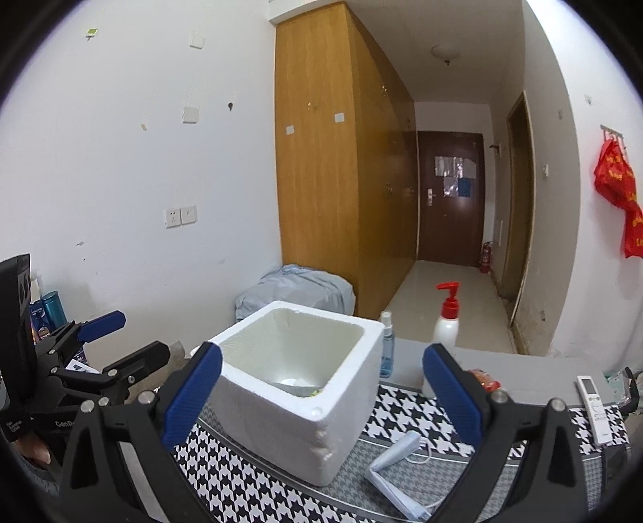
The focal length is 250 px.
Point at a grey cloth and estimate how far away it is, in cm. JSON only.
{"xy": [293, 284], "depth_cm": 150.8}
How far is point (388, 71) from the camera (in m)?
1.736
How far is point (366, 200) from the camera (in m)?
1.492
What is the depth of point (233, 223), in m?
1.339
